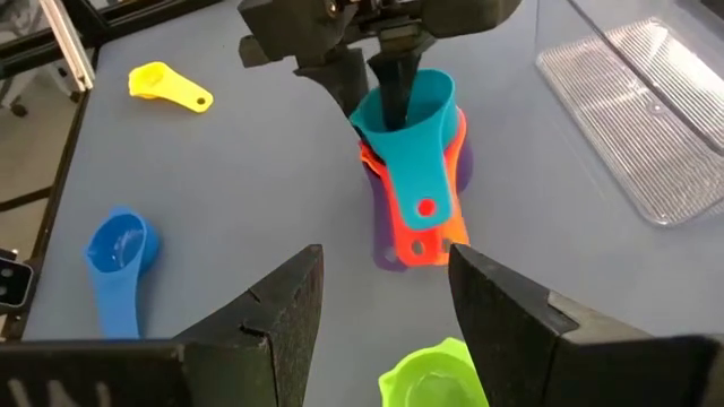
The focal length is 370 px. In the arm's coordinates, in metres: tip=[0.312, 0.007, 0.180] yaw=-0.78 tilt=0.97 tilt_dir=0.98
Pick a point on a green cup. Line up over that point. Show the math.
Green cup: pixel (431, 380)
Where the gripper would land: (440, 367)
Error right in the image ≈ -0.007 m
Error up in the image ≈ -0.006 m
Image right, in the arm's axes = (cos(yaw), sin(yaw)) = (cos(-0.78), sin(-0.78)) = (0.711, -0.703)
Image up, in the arm's axes = (-sin(yaw), cos(yaw)) = (0.703, 0.711)
Move = error right × image right + error up × image up = -0.007 × (0.711, -0.703) + (-0.006) × (0.703, 0.711) = (-0.009, 0.001) m
New position = tip + move = (0.312, 0.007) + (-0.009, 0.001) = (0.303, 0.008) m
Length of the move = √((-0.009)² + 0.001²) = 0.009 m
Lined up to begin with (within 0.02 m)? 0.009 < 0.02, so yes
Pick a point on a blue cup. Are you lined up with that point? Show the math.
Blue cup: pixel (408, 147)
Where the gripper would land: (440, 367)
Error right in the image ≈ -0.001 m
Error up in the image ≈ 0.119 m
Image right, in the arm's axes = (cos(yaw), sin(yaw)) = (cos(-0.78), sin(-0.78)) = (0.711, -0.703)
Image up, in the arm's axes = (-sin(yaw), cos(yaw)) = (0.703, 0.711)
Move = error right × image right + error up × image up = -0.001 × (0.711, -0.703) + 0.119 × (0.703, 0.711) = (0.083, 0.085) m
New position = tip + move = (0.312, 0.007) + (0.083, 0.085) = (0.395, 0.092) m
Length of the move = √(0.083² + 0.085²) = 0.119 m
Lined up (within 0.02 m)? 0.119 ≥ 0.02, so no
